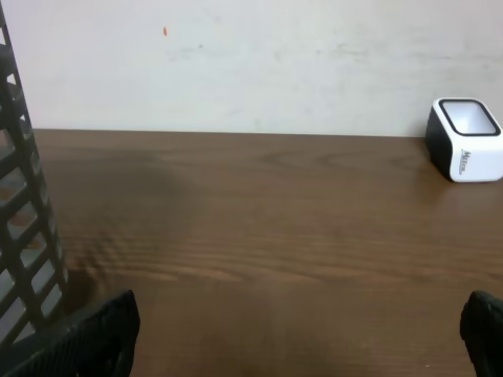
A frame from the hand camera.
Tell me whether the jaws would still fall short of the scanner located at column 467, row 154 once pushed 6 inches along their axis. Yes
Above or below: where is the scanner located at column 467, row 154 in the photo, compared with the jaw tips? Above
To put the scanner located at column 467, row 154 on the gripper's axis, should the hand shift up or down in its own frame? Down
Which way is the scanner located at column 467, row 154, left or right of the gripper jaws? Right
